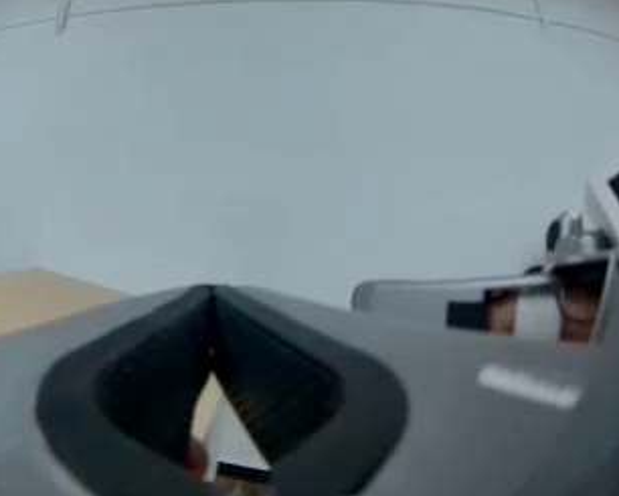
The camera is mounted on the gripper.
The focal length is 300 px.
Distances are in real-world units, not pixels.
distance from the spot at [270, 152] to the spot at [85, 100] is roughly 918 millimeters
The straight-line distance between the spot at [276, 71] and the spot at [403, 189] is 687 millimeters.
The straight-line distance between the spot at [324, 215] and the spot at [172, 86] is 832 millimeters.
